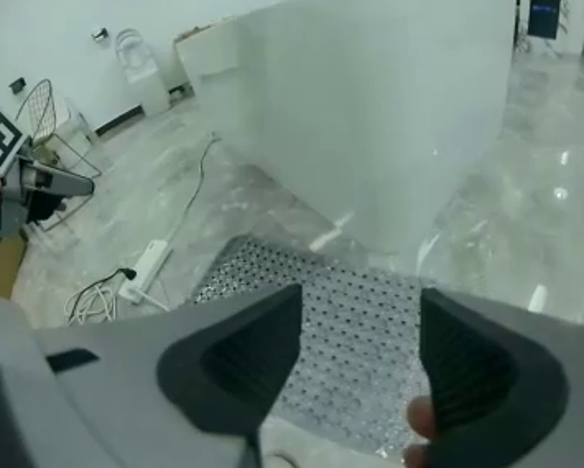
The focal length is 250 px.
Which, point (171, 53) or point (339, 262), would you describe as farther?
point (171, 53)

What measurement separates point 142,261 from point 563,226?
1.28 metres

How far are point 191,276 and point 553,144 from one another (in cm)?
136.6

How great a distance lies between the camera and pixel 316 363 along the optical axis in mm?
503

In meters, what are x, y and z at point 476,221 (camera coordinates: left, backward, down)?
(-0.483, -0.550, -0.010)

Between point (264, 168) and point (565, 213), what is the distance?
1.06m

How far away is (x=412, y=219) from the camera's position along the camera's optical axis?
51.3 centimetres

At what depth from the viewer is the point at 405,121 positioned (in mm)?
333

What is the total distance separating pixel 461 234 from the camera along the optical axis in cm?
54.8

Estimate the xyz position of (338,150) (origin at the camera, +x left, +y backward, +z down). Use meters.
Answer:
(-0.082, -0.440, -0.153)

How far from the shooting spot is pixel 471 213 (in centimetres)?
56.9

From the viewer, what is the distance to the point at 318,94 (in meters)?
0.37

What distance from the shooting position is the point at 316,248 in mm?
694

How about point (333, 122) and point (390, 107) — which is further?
point (333, 122)

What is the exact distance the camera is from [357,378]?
0.46 m

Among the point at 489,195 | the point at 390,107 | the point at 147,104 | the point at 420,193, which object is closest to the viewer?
the point at 390,107

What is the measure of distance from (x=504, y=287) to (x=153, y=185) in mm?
1478

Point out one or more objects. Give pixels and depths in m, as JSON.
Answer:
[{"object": "bath mat", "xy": [347, 345], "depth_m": 0.503}]
